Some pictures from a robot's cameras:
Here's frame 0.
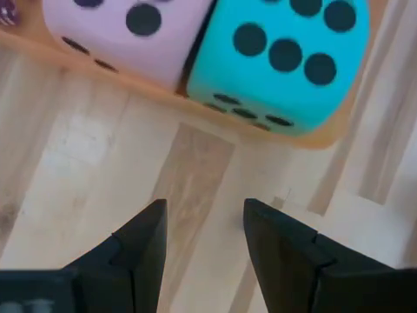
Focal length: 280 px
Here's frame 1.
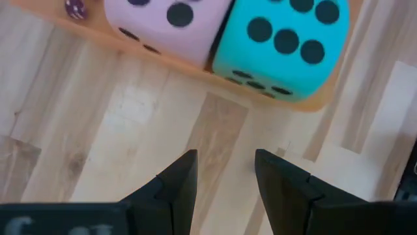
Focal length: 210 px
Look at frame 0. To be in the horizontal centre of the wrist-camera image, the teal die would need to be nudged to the left.
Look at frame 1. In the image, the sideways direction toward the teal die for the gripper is right.
